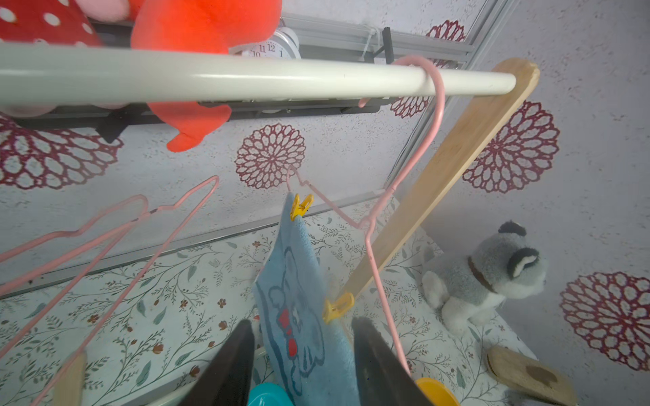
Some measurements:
[INFO] remaining TCP advance to the blue cartoon towel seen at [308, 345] (cm): 11.8
[INFO] sideways and up-down gripper shift to the blue cartoon towel (cm; use signs: + is right and down): [-0.1, 19.8]
